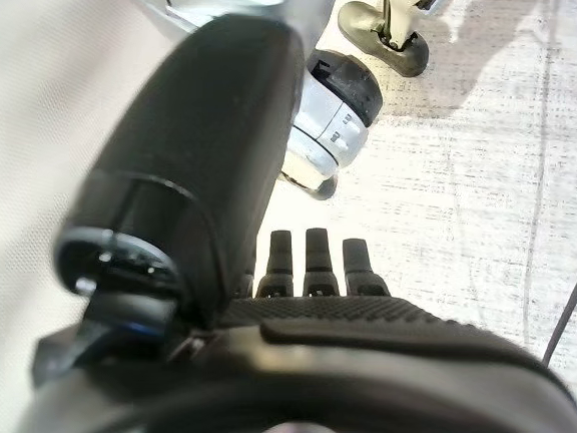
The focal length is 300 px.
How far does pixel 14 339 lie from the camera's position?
0.948 ft

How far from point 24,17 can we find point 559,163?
0.765 m

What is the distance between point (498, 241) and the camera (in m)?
0.563

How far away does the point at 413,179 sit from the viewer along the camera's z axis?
0.585 m

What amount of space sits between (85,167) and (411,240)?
532 mm

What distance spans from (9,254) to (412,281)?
59.6 centimetres

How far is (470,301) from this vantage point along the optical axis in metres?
0.572

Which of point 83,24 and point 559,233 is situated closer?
point 83,24

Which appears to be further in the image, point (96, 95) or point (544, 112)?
point (544, 112)

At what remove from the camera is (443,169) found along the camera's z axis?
0.576 m

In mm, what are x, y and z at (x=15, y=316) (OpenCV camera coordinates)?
(-276, 101, 287)

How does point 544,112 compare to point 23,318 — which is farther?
point 544,112

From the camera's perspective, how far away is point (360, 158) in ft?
1.965

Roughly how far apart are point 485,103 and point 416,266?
1.025 ft

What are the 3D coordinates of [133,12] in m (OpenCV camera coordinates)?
(-0.174, -0.229, 0.335)

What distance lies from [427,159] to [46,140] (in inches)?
22.62

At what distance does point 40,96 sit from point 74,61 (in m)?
0.049

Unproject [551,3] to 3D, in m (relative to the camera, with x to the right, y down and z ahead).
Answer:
(0.453, -0.367, 0.548)

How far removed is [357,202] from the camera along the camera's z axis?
1.968 ft

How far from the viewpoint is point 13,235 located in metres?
0.276

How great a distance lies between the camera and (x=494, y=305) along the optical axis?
1.857 feet
